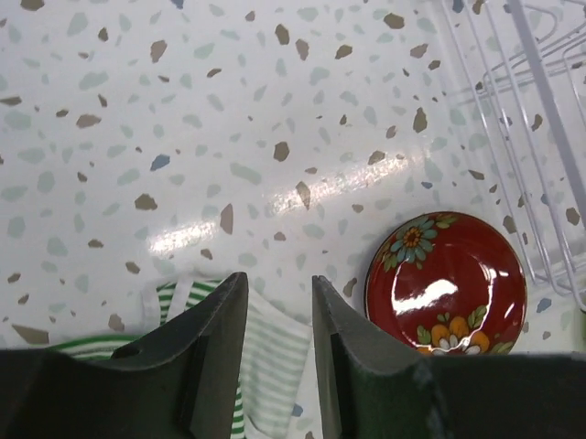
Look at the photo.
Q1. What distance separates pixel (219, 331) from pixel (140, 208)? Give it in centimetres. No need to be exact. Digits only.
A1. 26

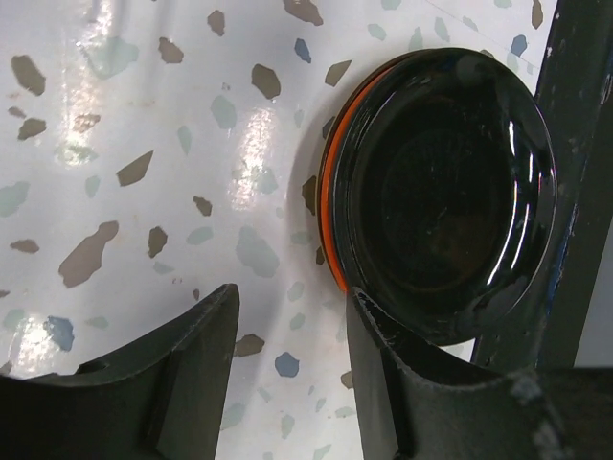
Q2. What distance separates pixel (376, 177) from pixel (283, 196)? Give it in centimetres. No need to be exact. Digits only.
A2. 5

